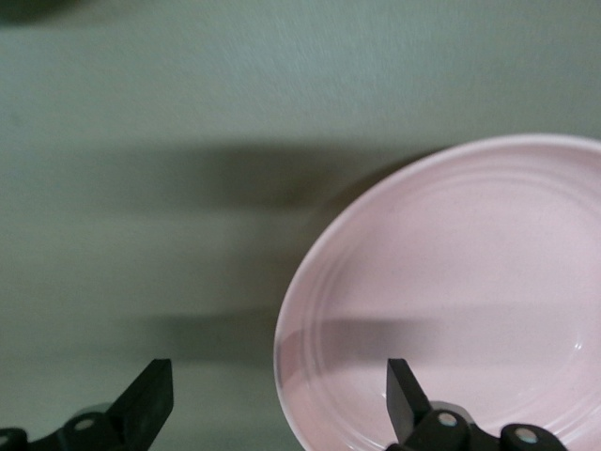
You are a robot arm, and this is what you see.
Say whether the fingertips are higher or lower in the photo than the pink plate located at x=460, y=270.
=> lower
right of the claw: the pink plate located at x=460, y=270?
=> yes
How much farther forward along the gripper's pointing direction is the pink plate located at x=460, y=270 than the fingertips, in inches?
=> 0.4
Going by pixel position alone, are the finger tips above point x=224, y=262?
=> no
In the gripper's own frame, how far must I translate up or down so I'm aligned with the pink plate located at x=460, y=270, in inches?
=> 1.7 up
